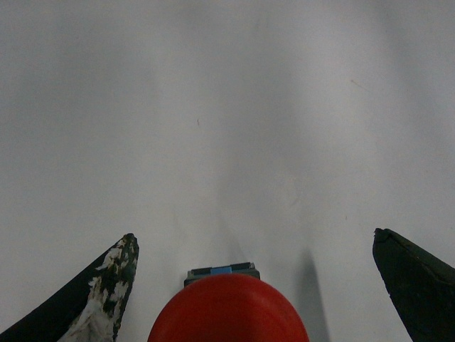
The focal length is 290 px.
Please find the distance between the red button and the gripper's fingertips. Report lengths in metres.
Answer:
roughly 0.036 metres
